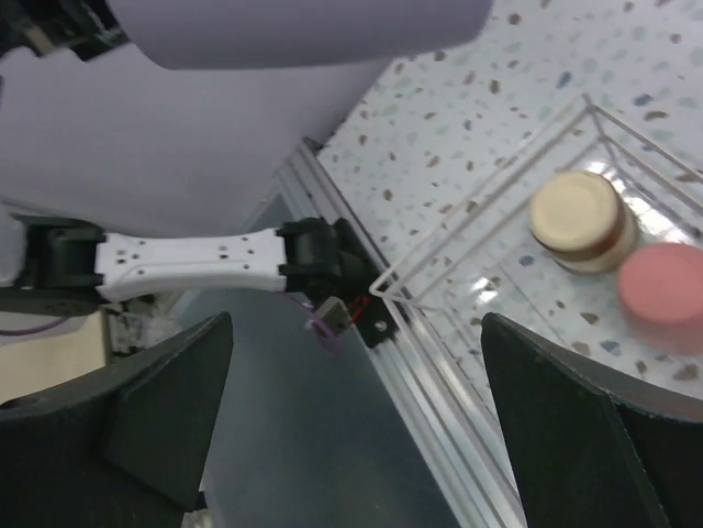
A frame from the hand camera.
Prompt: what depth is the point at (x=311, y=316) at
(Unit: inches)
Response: 25 inches.

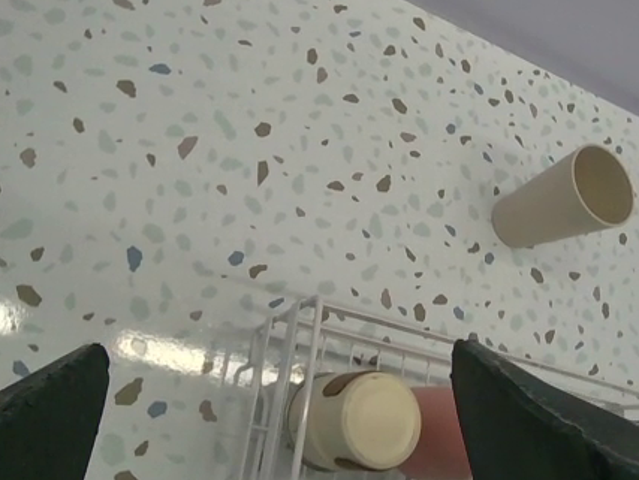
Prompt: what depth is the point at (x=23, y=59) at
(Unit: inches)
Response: 19 inches.

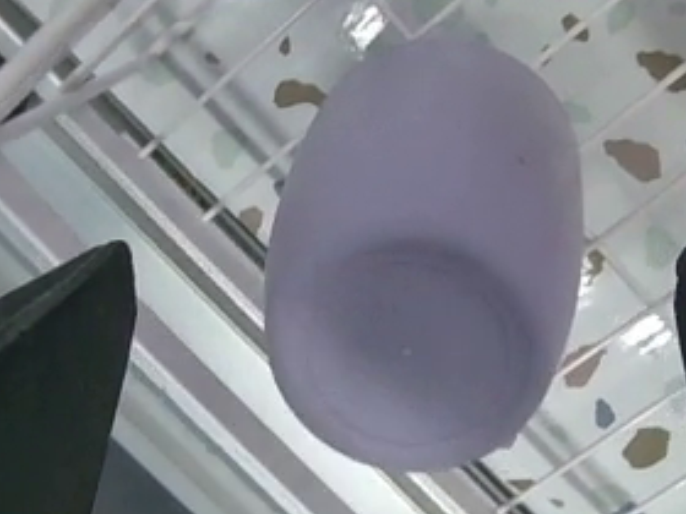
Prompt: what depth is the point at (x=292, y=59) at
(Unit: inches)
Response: 12 inches.

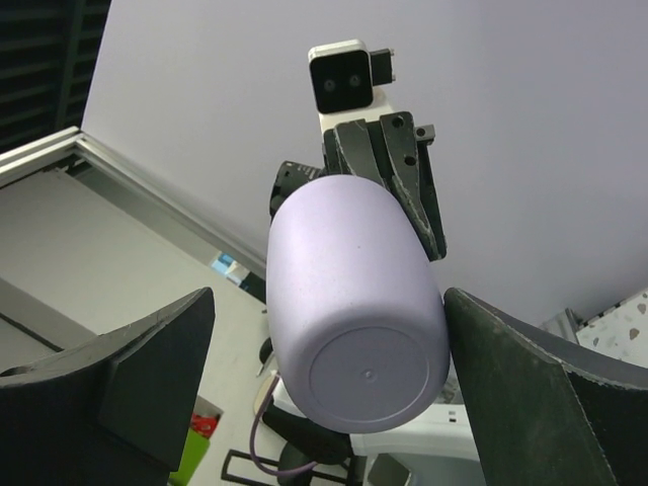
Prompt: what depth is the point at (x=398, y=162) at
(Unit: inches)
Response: 10 inches.

